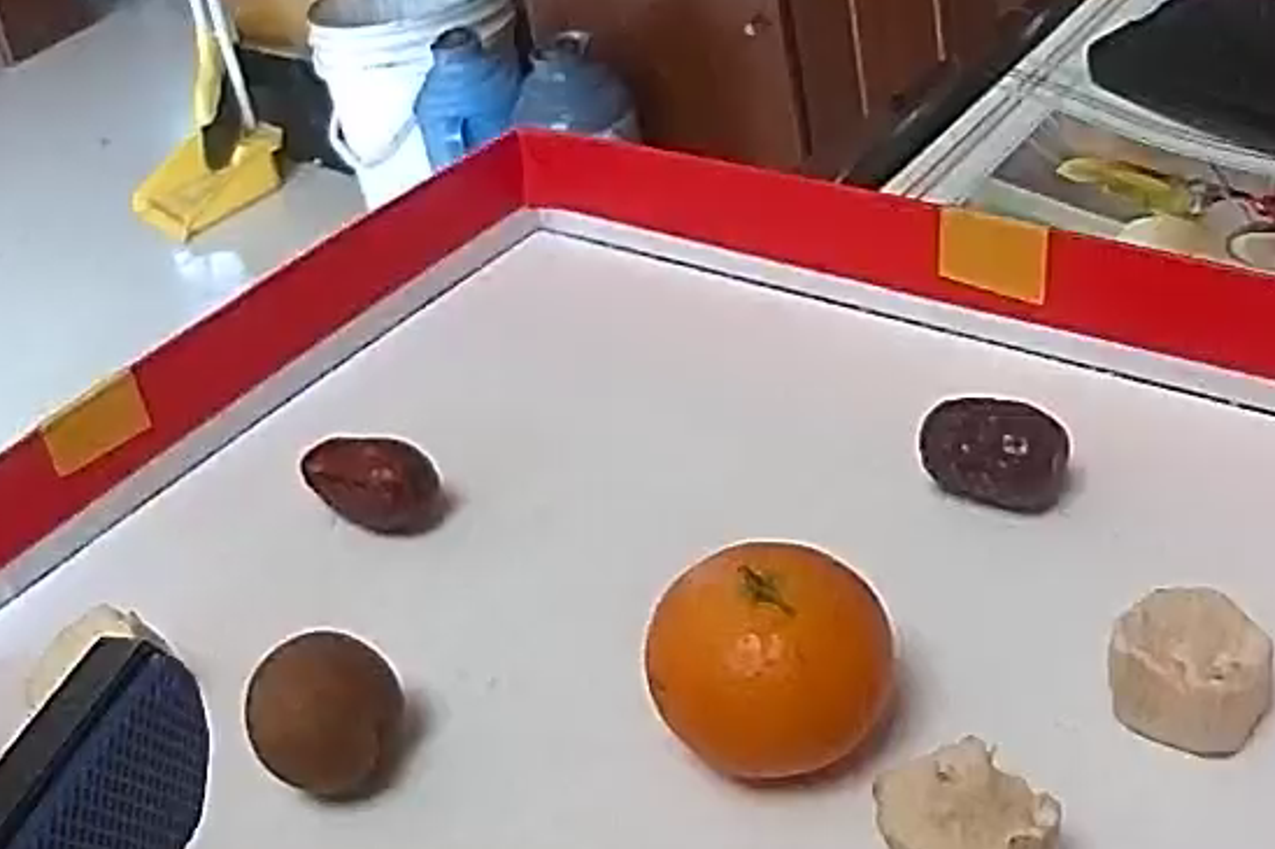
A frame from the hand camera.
Q1. For a narrow frame that holds only half the photo, right or left, which half should go in so the brown round fruit near x=326, y=696 is included?
A) right
B) left
A1. B)

Q2. Imagine a barrier running down the left edge of the frame. Which would be nearer to it sideways, the brown round fruit near x=326, y=696 or the larger orange mandarin near x=766, y=643?
A) the larger orange mandarin
B) the brown round fruit
A2. B)

